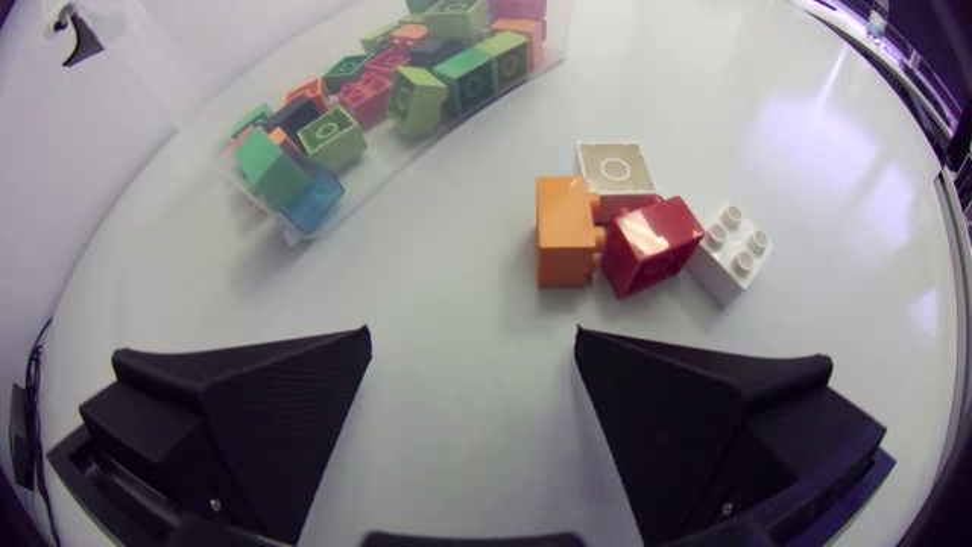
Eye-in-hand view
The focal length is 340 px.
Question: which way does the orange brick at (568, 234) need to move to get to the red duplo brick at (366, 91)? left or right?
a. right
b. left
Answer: b. left

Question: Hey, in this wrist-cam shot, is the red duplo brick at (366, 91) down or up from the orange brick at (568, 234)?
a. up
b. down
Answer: a. up

